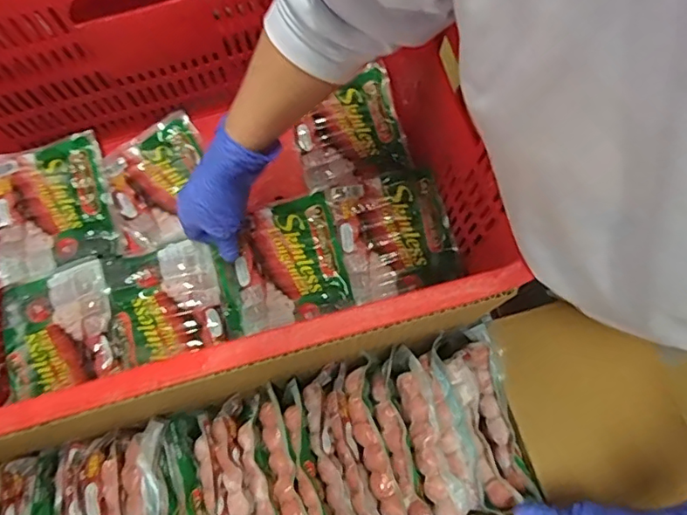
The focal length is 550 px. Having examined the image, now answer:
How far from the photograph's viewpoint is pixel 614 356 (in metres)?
0.536

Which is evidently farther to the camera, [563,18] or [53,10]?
[53,10]

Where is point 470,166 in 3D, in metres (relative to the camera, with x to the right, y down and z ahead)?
(0.109, -0.078, 0.477)

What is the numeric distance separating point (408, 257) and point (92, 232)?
347mm

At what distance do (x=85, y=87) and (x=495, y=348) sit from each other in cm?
48.3

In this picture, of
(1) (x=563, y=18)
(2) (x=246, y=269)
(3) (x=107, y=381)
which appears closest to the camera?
(1) (x=563, y=18)

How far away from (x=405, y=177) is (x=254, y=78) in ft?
0.777

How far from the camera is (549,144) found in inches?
9.63

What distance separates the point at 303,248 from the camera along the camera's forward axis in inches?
23.31

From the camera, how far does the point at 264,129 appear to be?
1.440 feet

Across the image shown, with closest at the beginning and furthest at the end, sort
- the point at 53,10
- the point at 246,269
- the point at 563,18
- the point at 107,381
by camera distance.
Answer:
the point at 563,18 < the point at 107,381 < the point at 53,10 < the point at 246,269

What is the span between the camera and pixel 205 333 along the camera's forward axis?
564 millimetres

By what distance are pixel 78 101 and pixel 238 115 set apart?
25.8cm

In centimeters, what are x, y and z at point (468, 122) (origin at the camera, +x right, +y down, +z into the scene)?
(10.5, -11.4, 46.7)

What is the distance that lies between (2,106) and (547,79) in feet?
1.845

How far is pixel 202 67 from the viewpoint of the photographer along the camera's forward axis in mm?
589

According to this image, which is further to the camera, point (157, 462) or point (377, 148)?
point (377, 148)

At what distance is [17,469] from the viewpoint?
462 millimetres

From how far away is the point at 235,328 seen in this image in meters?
0.594

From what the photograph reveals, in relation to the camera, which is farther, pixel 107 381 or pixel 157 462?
pixel 157 462

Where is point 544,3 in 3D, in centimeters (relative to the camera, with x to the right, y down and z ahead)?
(7.3, -9.3, 20.3)

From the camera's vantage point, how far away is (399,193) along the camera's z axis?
60.2 centimetres

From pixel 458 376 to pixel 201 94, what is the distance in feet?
1.366
